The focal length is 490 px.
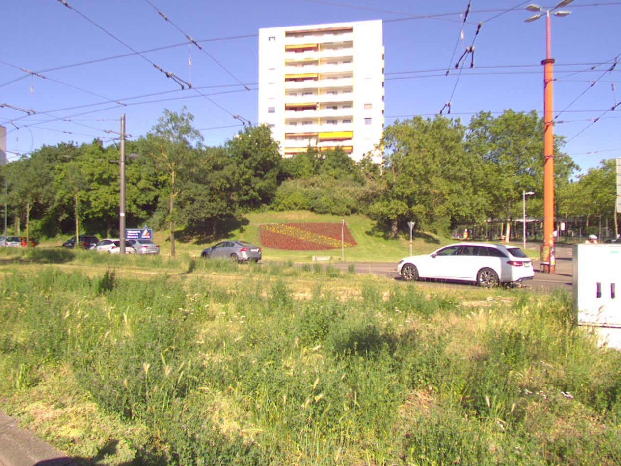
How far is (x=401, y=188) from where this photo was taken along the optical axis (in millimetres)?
44462

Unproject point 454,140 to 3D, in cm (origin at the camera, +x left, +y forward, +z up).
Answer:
(-2169, 7516, 1371)

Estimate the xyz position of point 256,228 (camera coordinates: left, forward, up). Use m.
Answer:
(5.52, 50.20, 0.47)

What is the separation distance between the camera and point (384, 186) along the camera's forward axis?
50.9 m

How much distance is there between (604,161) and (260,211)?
4893 centimetres

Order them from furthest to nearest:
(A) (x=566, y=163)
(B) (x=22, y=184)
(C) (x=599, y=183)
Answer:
1. (A) (x=566, y=163)
2. (C) (x=599, y=183)
3. (B) (x=22, y=184)

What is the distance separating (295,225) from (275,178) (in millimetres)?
9321

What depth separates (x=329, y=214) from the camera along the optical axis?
53789 millimetres

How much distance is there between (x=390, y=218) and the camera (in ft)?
173

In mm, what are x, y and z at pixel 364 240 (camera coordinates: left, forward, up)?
(-5204, 47435, -670)

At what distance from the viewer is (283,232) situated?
48258mm

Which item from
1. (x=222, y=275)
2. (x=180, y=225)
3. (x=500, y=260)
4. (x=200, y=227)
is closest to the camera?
(x=500, y=260)

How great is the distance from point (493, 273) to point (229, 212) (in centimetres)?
3180

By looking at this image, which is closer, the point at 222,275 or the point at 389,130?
the point at 222,275

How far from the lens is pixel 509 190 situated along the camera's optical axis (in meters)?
68.7

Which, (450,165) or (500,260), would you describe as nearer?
(500,260)

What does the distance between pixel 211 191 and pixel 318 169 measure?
70.8 feet

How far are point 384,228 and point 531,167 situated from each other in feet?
97.6

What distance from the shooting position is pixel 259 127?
52872mm

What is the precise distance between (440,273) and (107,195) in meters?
43.1

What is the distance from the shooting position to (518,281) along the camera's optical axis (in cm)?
1575

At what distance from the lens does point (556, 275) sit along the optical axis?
50.0 ft
